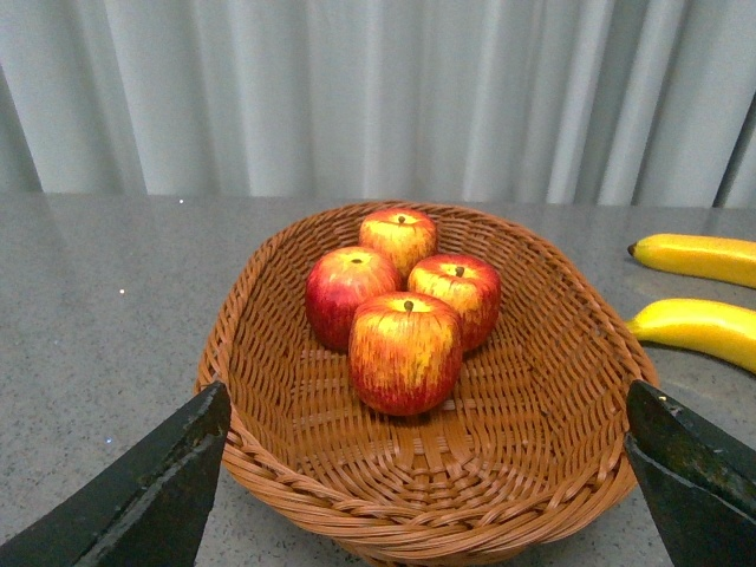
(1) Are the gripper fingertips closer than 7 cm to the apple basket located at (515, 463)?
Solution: no
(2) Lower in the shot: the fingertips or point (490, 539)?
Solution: point (490, 539)
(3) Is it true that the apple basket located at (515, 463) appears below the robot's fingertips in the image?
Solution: yes
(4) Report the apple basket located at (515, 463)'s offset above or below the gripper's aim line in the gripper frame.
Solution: down: 13.7 cm
